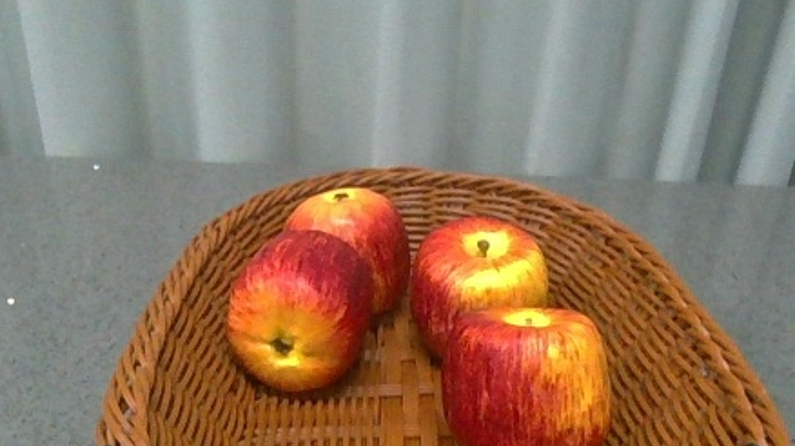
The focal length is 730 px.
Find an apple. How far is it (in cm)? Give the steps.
Pixel: (525, 368)
Edges: (443, 392), (610, 392)
Size in pixels = 610 - 443 = 167 px
Physical size: about 6.3 cm
Distance from the camera = focal length * physical size / size in pixels = 730 * 6.3 / 167 = 27.5 cm
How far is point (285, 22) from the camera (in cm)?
64.4
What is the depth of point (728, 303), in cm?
45.5
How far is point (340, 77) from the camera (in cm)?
66.0
